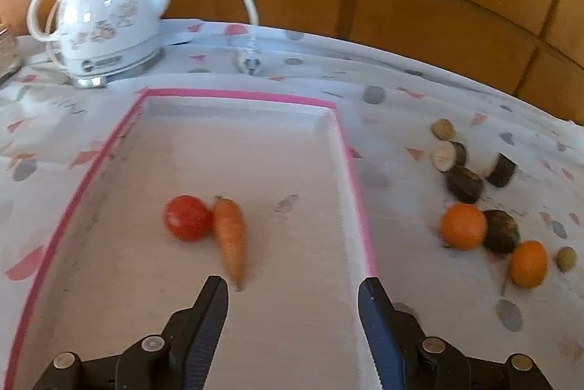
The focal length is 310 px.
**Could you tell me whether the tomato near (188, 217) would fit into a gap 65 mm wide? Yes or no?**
yes

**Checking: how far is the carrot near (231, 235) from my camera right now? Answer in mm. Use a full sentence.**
The estimated depth of the carrot near (231, 235) from the camera is 183 mm.

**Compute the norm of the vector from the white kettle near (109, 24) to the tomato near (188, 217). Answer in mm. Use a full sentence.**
In the real scene, the white kettle near (109, 24) and the tomato near (188, 217) are separated by 288 mm, point to point.

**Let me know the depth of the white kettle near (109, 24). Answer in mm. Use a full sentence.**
The camera sees the white kettle near (109, 24) at a depth of 282 mm.

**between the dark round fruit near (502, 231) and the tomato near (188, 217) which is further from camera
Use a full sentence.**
Depth comparison of the dark round fruit near (502, 231) and the tomato near (188, 217): the farther is the dark round fruit.

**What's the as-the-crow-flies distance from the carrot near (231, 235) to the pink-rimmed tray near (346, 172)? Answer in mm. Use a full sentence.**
In the real scene, the carrot near (231, 235) and the pink-rimmed tray near (346, 172) are separated by 97 mm, point to point.

